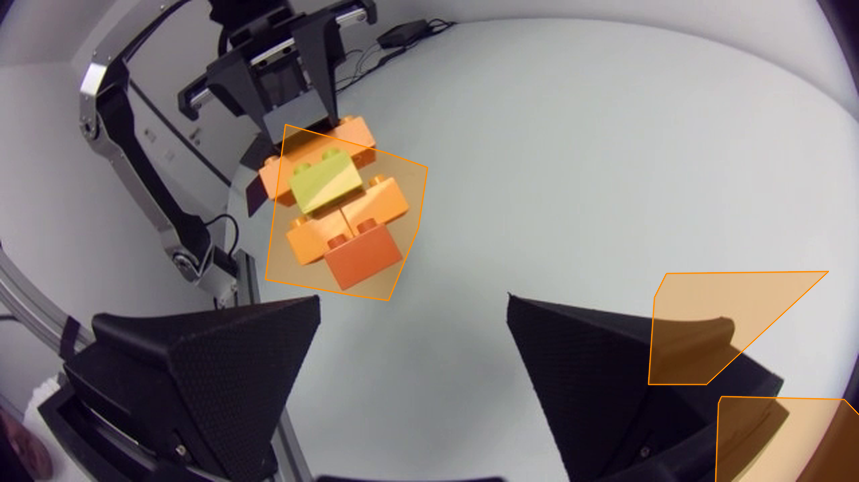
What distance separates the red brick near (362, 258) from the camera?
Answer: The red brick near (362, 258) sits about 13.4 cm away.
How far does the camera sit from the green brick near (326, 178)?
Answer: Looks like 13.4 cm.
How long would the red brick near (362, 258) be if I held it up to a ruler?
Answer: Looks like 3.1 cm.
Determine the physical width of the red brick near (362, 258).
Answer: My estimate is 1.9 cm.
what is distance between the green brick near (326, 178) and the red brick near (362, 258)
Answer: My estimate is 4.0 cm.
